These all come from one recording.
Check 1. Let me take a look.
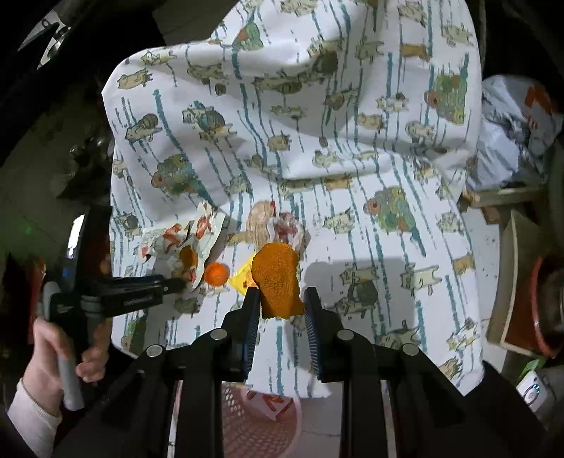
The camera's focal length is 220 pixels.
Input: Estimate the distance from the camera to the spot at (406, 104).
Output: 8.5 inches
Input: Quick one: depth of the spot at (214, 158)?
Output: 10.3 inches
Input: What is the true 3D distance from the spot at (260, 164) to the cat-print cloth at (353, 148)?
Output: 5.4 inches
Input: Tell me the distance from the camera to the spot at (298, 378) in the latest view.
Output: 7.3 inches
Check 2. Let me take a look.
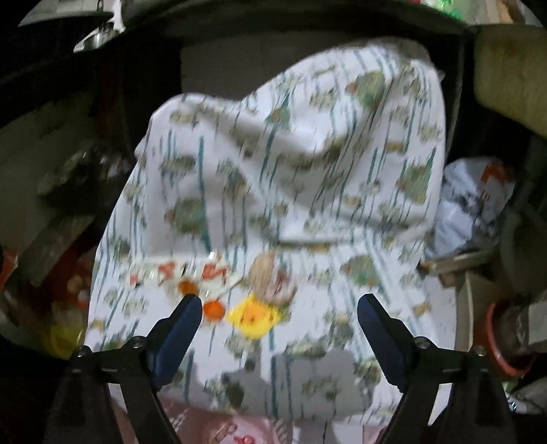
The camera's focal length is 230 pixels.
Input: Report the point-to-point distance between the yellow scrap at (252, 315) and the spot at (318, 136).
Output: 10.3 inches
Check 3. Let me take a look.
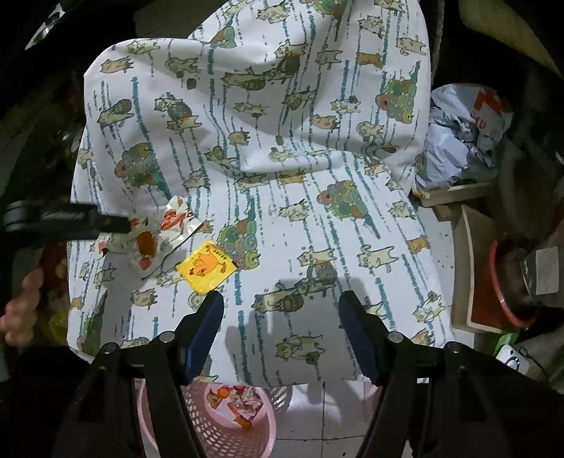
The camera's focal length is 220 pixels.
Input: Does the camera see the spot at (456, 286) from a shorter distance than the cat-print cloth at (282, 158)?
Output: no
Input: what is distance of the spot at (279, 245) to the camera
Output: 10.2 inches
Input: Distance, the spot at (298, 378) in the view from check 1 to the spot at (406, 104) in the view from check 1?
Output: 14.1 inches
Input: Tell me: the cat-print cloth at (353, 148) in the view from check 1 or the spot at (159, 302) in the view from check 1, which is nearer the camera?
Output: the spot at (159, 302) in the view from check 1
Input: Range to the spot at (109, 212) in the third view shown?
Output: 11.2 inches
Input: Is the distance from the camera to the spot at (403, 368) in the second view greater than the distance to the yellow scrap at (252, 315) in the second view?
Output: no
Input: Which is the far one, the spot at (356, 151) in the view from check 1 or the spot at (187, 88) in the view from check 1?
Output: the spot at (356, 151) in the view from check 1
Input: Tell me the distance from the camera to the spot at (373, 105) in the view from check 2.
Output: 10.8 inches
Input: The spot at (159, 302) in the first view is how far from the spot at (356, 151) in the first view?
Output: 12.3 inches
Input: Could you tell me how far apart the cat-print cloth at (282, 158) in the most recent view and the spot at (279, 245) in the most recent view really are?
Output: 5.1 inches
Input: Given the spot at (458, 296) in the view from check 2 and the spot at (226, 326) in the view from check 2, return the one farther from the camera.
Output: the spot at (458, 296) in the view from check 2
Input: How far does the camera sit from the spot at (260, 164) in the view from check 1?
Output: 10.4 inches
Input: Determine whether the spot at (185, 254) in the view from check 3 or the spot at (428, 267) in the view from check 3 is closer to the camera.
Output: the spot at (428, 267) in the view from check 3
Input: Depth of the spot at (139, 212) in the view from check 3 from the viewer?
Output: 11.9 inches
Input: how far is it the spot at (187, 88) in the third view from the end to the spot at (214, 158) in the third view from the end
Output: 4.0 inches
